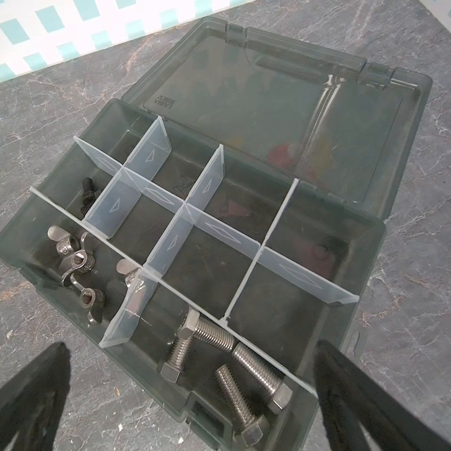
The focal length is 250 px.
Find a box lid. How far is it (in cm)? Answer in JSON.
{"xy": [286, 117], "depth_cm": 30.3}
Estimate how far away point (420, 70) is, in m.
0.301
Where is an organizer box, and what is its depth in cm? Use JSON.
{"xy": [8, 250], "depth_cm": 25.2}
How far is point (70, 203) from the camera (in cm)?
29.7
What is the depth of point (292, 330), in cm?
22.0
